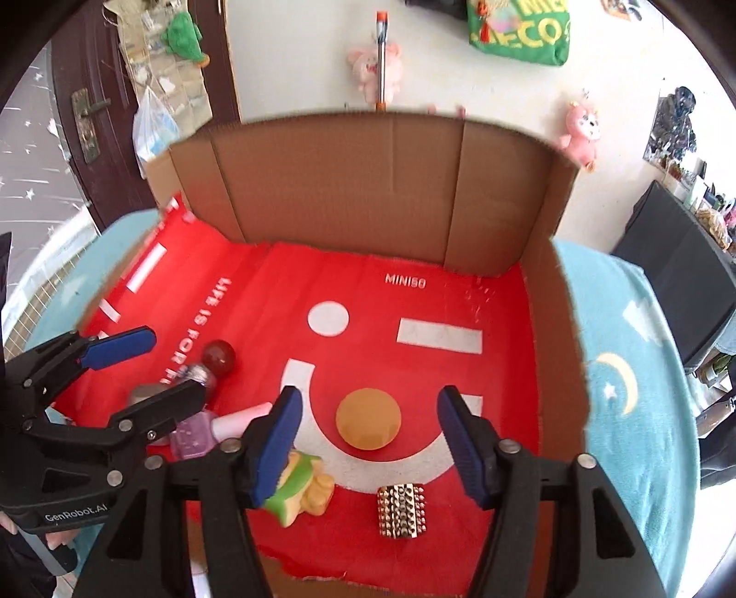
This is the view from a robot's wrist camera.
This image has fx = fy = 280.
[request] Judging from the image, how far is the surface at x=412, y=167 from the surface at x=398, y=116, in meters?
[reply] 0.042 meters
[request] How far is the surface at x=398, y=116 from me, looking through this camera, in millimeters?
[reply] 154 millimeters
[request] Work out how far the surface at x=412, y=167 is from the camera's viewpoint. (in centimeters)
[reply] 18.5 centimeters
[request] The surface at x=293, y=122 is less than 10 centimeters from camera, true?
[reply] nope
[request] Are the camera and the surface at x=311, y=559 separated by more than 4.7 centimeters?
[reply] yep
